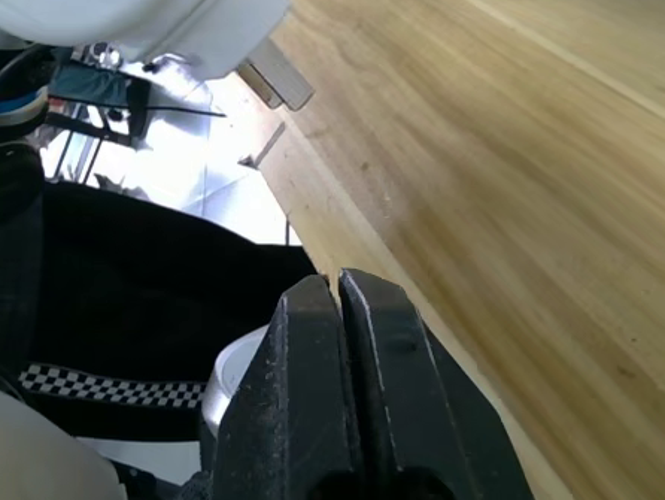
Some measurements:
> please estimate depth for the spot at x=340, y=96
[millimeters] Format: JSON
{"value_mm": 397}
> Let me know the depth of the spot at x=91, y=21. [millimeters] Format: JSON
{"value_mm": 91}
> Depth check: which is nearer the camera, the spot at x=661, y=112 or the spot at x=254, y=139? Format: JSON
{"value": "spot at x=661, y=112"}
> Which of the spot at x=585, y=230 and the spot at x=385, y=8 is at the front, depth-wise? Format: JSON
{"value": "spot at x=585, y=230"}
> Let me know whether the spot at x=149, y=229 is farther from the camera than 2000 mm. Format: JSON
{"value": false}
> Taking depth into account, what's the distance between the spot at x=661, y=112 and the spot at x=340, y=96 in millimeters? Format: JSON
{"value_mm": 213}
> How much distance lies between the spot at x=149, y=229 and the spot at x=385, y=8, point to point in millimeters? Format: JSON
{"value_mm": 519}
